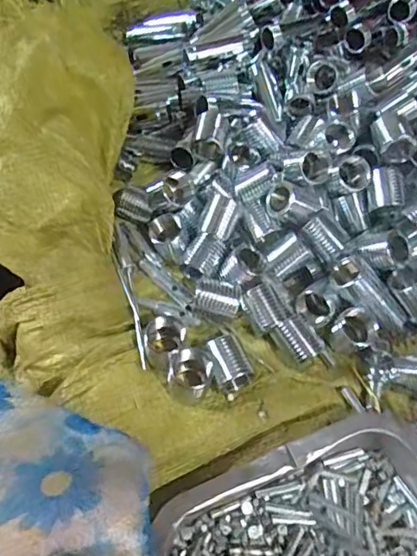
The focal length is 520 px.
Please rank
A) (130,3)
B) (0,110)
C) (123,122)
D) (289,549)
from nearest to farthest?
(289,549)
(0,110)
(123,122)
(130,3)

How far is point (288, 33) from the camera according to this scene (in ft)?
1.65

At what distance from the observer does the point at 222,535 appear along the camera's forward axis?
1.043ft

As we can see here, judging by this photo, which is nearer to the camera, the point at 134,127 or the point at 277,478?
the point at 277,478

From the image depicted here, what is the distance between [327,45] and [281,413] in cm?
36.8

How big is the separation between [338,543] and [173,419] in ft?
0.41

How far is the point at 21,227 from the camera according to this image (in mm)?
374

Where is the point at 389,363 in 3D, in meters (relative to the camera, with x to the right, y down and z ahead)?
(0.132, 0.062, 0.391)

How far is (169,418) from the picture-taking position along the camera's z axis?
1.176 feet

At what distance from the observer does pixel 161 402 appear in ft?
1.19

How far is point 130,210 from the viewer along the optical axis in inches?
17.06

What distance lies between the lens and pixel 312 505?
0.33 meters

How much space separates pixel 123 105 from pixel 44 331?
201mm

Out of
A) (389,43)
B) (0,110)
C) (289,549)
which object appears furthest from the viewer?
(389,43)

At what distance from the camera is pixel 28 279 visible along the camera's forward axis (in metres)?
0.38

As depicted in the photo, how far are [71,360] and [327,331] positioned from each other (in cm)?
19.4

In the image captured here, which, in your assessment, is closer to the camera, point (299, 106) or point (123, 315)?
point (123, 315)

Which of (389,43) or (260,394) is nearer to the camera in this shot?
(260,394)

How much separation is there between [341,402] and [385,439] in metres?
0.04

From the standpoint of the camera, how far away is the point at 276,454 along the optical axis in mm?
330

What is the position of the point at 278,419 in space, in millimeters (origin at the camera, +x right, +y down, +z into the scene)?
(48, 97, 368)

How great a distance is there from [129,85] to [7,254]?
0.17 meters

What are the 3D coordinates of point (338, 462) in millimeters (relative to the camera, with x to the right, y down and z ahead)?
(83, 118, 346)
